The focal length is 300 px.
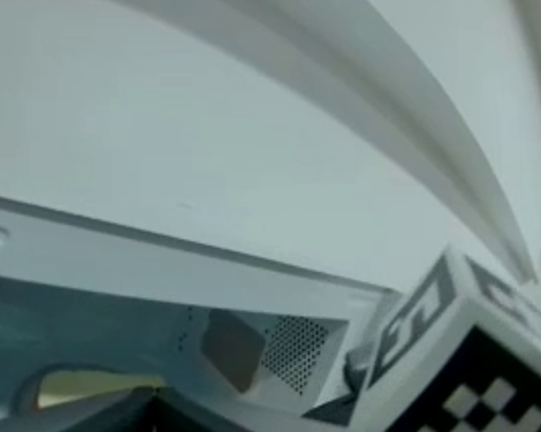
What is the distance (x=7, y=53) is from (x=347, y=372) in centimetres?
56.2

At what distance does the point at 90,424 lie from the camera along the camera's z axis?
0.197ft

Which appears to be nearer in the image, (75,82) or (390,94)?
(75,82)

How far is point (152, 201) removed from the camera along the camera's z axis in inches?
18.15

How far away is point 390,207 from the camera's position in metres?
0.92

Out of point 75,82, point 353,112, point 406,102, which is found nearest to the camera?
point 75,82

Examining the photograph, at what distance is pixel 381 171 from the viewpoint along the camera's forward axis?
874mm

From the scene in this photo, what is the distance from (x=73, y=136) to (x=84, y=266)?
13.97 inches

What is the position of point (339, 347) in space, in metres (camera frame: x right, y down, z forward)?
(0.061, 0.107, 0.252)

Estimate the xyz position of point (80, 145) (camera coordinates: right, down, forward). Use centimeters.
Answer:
(-26.6, -11.0, 37.7)

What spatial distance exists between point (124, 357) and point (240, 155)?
396 millimetres

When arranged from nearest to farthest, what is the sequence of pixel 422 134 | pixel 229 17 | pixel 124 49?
pixel 124 49
pixel 229 17
pixel 422 134

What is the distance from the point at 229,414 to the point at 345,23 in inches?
28.07

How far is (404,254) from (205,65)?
839mm

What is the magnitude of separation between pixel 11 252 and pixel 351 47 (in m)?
0.77

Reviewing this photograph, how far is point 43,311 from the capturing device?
30.0cm

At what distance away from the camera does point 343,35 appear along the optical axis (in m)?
0.65

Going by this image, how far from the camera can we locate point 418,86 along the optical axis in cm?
76.7

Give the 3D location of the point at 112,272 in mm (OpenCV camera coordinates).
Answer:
(-67, 25, 119)

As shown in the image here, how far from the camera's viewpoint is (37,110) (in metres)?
0.33

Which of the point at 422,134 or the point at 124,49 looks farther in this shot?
the point at 422,134

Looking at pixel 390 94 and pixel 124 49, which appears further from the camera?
pixel 390 94

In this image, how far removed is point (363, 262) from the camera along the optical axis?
86.7cm
